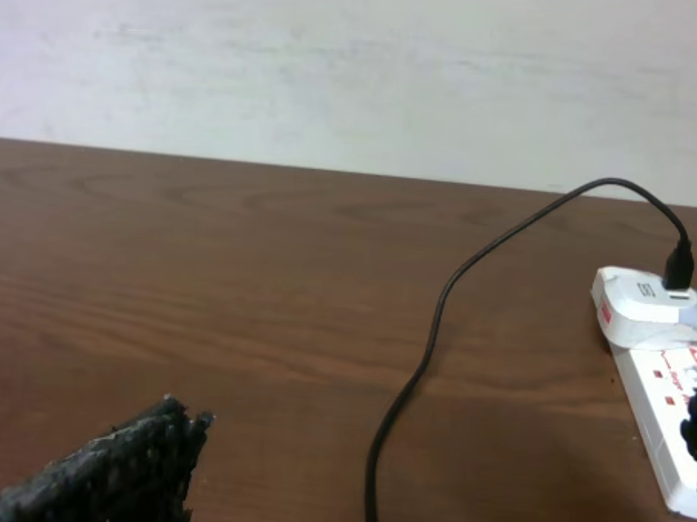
(1) Robot self-check: advance 37 centimetres in gripper direction; still short of the white adaptor? (yes/no)
Solution: no
(2) What lateral offset separates the white adaptor from the gripper's fingertips in centimetres?
Solution: right by 14.8 centimetres
